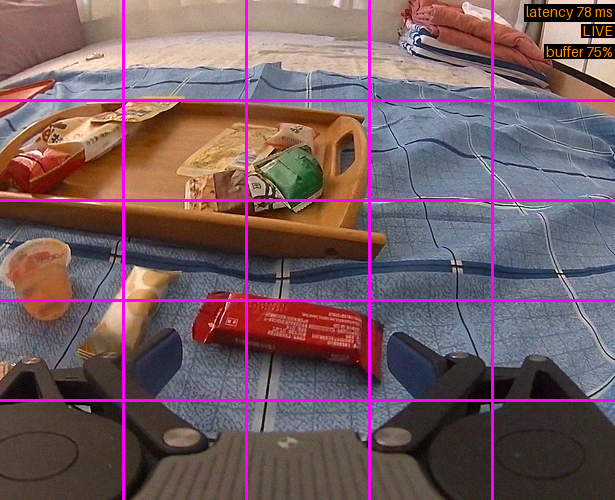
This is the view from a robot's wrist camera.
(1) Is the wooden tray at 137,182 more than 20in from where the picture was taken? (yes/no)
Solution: no
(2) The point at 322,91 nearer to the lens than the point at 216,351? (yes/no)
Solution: no
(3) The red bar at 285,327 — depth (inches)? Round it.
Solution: 7in
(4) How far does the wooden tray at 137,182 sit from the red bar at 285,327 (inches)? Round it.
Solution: 8in
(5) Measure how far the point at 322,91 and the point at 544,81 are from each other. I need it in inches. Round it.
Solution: 43in
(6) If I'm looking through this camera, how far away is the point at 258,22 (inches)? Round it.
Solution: 53in
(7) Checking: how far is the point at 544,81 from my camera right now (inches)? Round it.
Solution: 40in
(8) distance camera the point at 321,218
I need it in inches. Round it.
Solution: 10in
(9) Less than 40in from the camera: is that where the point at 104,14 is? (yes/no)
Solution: no
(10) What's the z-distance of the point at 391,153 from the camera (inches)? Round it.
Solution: 14in
